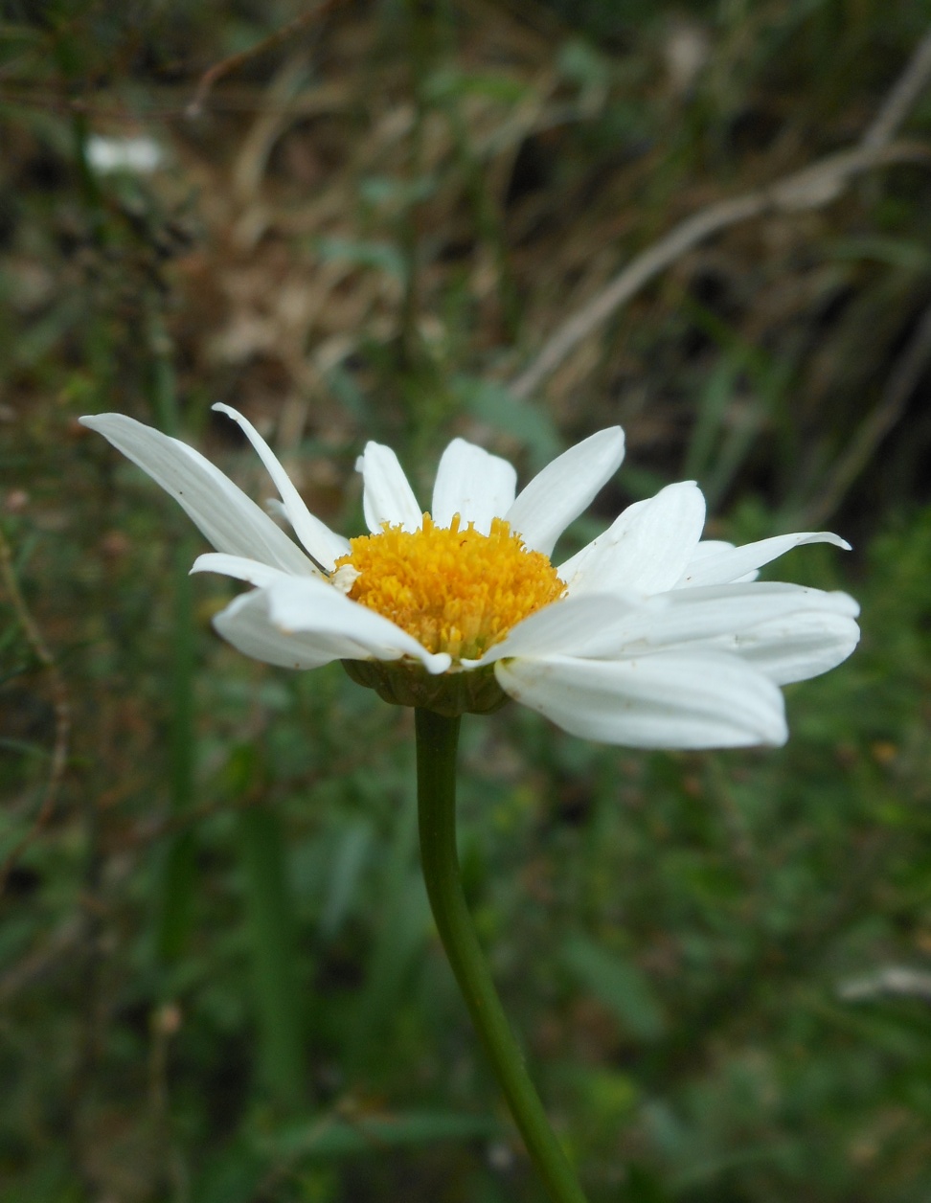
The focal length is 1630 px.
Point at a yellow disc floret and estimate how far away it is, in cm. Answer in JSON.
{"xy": [451, 583], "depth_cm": 9.7}
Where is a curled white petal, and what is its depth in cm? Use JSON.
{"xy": [651, 698], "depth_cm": 8.5}
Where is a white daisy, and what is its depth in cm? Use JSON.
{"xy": [509, 598], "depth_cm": 9.7}
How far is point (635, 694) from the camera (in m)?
0.085
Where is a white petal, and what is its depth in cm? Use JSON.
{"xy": [713, 617], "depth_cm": 8.9}
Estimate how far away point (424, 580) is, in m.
0.097
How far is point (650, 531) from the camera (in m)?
0.107
